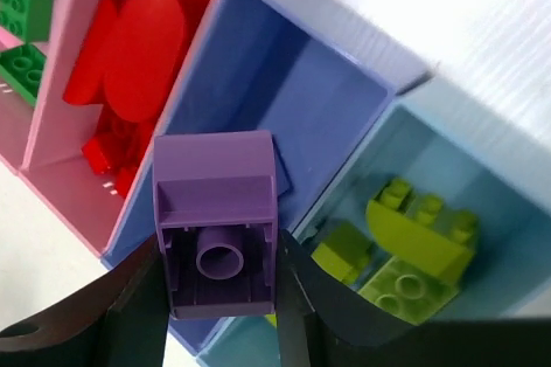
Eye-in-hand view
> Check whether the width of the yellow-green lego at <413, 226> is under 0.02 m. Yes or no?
no
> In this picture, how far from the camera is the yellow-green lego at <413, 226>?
Estimated at 0.198 m.
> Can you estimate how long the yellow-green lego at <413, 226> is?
Probably 0.047 m.
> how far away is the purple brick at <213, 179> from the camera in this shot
I'd estimate 0.114 m.
